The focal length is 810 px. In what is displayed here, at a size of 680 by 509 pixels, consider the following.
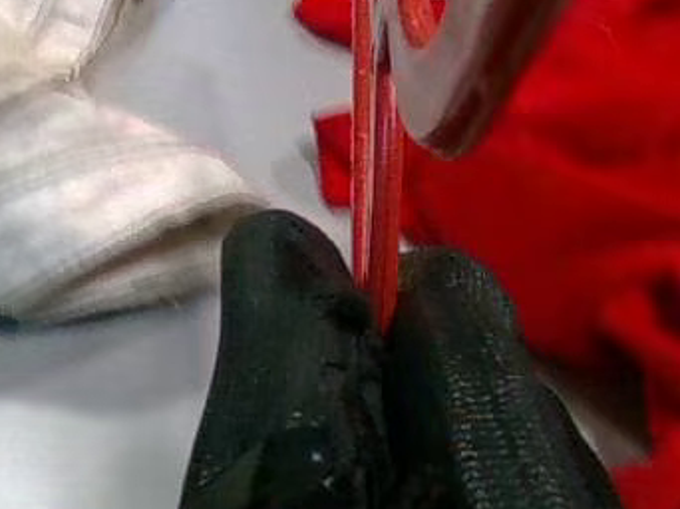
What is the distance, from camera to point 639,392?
0.790 ft

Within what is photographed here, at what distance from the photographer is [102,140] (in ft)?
0.740

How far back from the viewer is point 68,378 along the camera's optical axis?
0.753 feet

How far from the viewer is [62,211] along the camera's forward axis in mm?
215

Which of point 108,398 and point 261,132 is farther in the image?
point 261,132

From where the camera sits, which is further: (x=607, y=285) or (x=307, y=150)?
(x=307, y=150)

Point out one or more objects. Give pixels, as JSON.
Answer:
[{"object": "red hanger", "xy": [366, 30]}]

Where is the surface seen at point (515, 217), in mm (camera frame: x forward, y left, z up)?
(251, -54, 11)

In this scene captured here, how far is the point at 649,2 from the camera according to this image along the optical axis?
0.308 metres

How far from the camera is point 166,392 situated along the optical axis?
0.755 ft

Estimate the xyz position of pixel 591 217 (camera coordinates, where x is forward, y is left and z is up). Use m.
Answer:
(0.235, -0.072, 0.011)

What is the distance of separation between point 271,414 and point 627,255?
182 millimetres

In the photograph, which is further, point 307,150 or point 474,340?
point 307,150

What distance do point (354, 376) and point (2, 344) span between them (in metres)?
0.197

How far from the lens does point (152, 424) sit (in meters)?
0.221

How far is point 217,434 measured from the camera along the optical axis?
2.52 inches

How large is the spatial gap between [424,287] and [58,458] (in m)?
0.157

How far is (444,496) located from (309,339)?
0.017 m
